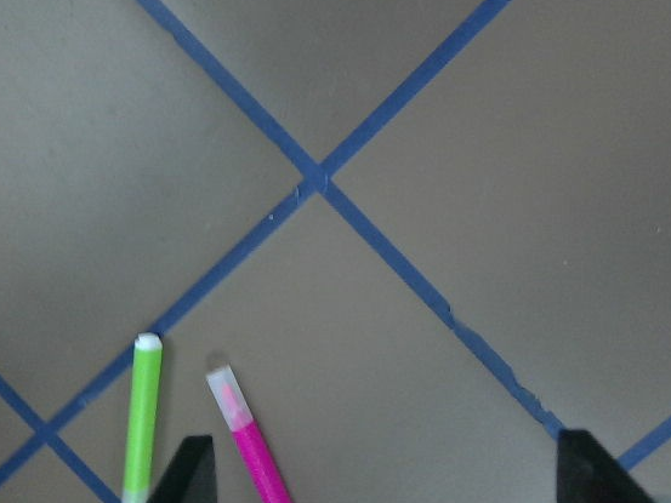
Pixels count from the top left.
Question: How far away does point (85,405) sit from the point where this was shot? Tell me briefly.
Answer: Somewhere near 357 mm.

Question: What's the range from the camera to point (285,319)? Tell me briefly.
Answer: About 334 mm from the camera.

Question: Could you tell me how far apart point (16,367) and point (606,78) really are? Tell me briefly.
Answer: Roughly 387 mm in a straight line.

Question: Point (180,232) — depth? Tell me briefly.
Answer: Around 334 mm.

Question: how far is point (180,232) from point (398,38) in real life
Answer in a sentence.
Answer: It comes to 166 mm.

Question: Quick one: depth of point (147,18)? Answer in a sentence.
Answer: I'd say 319 mm.

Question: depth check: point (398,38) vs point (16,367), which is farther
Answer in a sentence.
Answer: I'd go with point (16,367).

